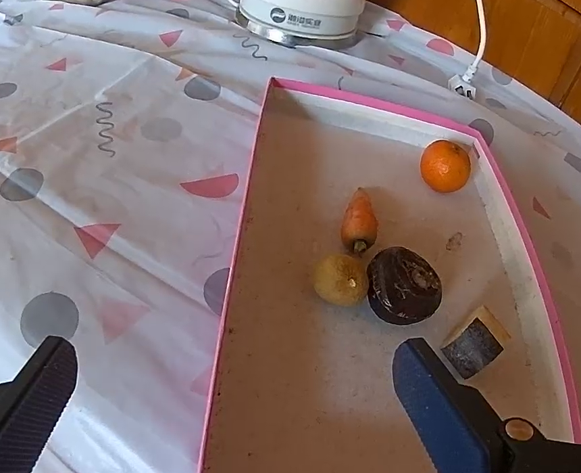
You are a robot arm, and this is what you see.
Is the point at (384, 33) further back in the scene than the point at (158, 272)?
yes
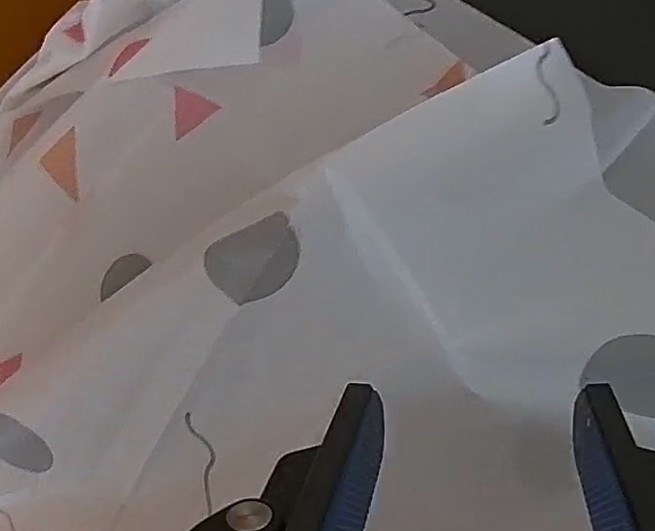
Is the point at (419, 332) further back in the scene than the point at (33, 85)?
no
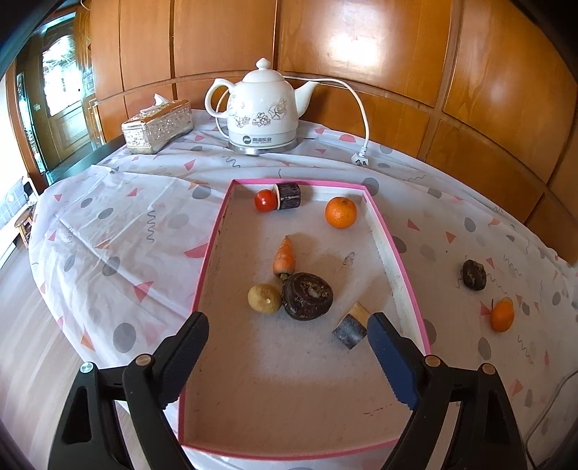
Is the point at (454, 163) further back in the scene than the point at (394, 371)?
yes
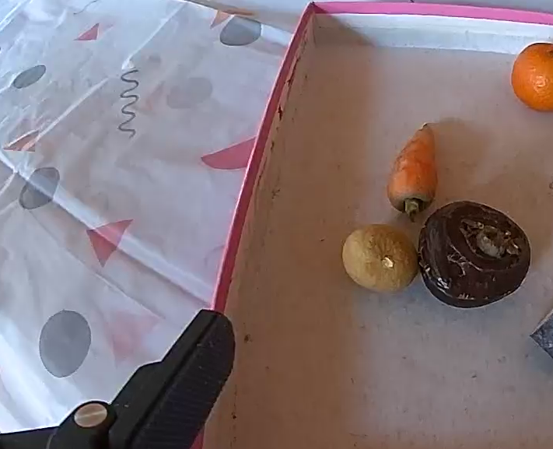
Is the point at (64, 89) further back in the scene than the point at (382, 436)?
yes
